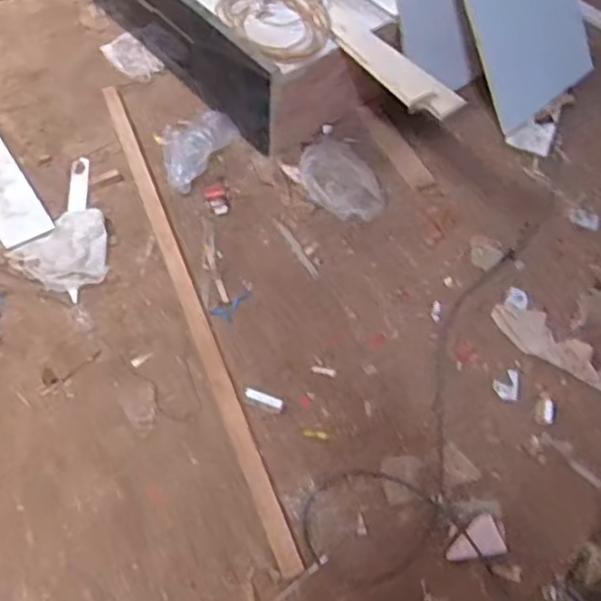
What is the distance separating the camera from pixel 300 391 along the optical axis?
1.667m

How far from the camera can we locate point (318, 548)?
4.783 feet

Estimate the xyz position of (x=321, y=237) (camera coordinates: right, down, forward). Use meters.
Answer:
(0.067, -0.198, 1.964)

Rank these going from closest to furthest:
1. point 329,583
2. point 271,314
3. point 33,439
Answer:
point 329,583 < point 33,439 < point 271,314

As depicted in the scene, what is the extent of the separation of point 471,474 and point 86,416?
0.992 m

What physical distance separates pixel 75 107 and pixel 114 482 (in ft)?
4.487

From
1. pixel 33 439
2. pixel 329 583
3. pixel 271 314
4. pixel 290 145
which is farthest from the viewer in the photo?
pixel 290 145

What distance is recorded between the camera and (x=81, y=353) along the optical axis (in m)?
1.719

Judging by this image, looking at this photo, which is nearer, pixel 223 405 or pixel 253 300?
pixel 223 405

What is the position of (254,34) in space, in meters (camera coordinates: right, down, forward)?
(-0.152, -0.884, 2.079)

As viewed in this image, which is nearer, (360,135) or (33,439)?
(33,439)

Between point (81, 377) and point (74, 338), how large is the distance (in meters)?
0.128

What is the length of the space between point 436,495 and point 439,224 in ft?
2.834

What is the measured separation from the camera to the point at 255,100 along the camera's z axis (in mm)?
1976

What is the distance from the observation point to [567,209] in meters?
2.098

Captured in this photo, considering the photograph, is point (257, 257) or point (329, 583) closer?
point (329, 583)

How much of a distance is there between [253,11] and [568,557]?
1829 millimetres

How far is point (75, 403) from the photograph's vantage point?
1631mm

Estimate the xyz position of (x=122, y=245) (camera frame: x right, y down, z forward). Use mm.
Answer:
(-546, -168, 1917)

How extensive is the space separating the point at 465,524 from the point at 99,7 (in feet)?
7.322

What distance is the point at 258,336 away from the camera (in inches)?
69.24

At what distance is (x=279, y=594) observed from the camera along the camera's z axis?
139.8 cm

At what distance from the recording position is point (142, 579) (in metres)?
1.391
